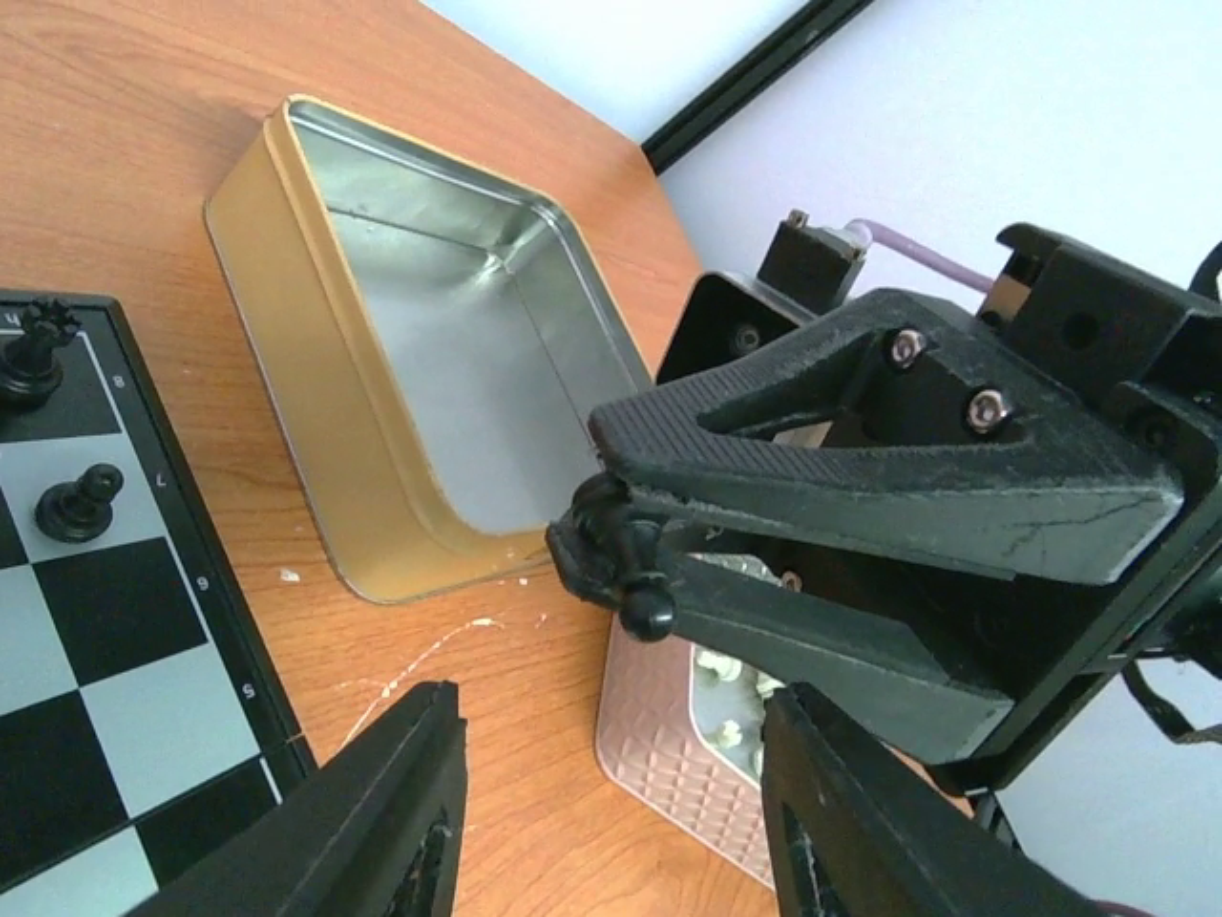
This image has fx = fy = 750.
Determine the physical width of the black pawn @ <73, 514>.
roughly 15 millimetres
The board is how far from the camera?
roughly 174 millimetres
